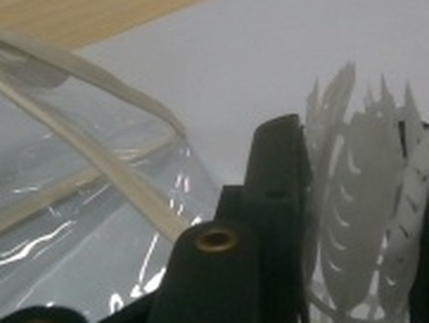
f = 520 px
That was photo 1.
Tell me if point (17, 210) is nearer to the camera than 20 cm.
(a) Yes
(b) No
b
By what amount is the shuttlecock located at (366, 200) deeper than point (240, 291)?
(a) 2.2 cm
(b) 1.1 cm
a
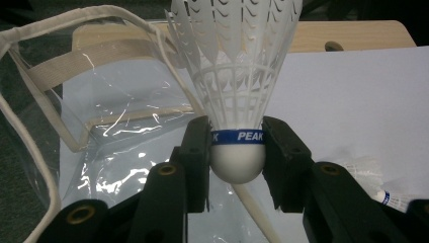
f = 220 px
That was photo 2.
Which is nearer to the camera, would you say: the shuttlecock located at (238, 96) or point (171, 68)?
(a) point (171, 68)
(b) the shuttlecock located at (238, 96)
b
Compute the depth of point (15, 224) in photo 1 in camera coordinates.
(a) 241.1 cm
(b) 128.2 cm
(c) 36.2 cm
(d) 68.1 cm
c
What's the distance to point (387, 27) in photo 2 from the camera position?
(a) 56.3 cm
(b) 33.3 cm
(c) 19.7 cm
a
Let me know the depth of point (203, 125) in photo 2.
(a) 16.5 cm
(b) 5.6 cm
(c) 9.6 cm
c
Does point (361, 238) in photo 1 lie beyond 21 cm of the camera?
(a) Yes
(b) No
b
